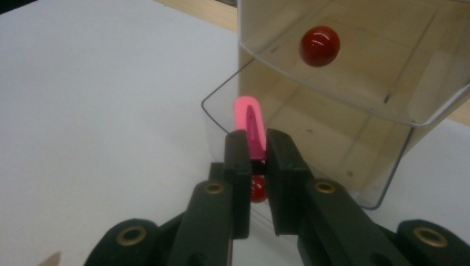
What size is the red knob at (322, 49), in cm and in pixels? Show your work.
Actual span ≈ 1.7 cm
Edge pixels: (305, 33), (333, 60)
Span in the image = √((333 − 305)² + (60 − 33)²) = 39 px
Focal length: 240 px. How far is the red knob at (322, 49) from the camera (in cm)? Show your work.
Distance from the camera = focal length × actual span / span in the image = 240 × 1.7 / 39 = 10.5 cm
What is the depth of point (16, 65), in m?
0.31
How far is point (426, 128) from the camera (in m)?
0.12
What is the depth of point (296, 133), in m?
0.23
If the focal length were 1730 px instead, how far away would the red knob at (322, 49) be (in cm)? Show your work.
Distance from the camera = focal length × actual span / span in the image = 1730 × 1.7 / 39 = 75.4 cm
